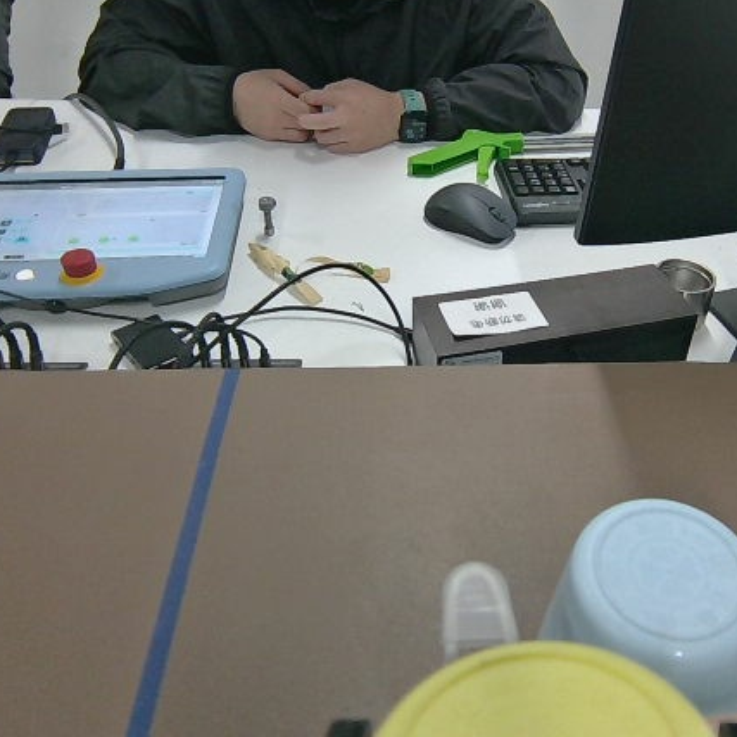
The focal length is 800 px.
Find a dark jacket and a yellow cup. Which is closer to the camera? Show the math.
Dark jacket: pixel (218, 4), depth: about 106.3 cm
Yellow cup: pixel (532, 689), depth: about 18.2 cm
Comparison: 18.2 < 106.3
Answer: yellow cup
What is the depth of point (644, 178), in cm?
58.5
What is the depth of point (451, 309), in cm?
65.5
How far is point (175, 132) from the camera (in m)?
1.031
